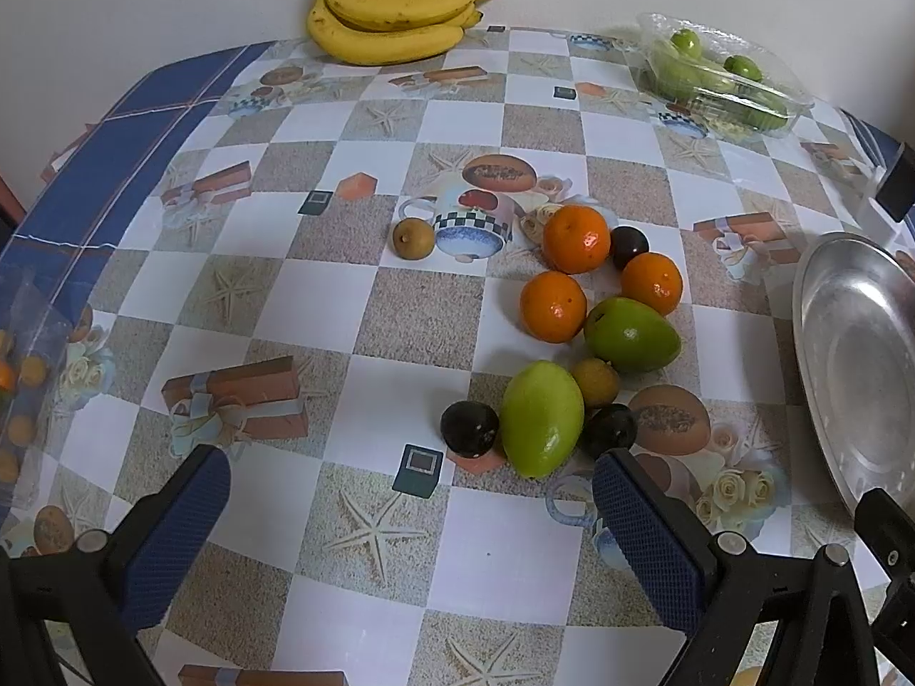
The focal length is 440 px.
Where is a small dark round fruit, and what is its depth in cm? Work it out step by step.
Pixel: (469, 424)
Edges: (440, 423), (496, 434)
Size in pixels = √((496 - 440)² + (434 - 423)²) = 57 px
True size ≈ 2.7 cm
Distance = focal length · true size / size in pixels = 440 · 2.7 / 57 = 20.8 cm
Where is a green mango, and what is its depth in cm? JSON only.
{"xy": [627, 334], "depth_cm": 19.3}
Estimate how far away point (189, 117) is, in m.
0.418
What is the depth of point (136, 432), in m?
0.234
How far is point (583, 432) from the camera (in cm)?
19.1
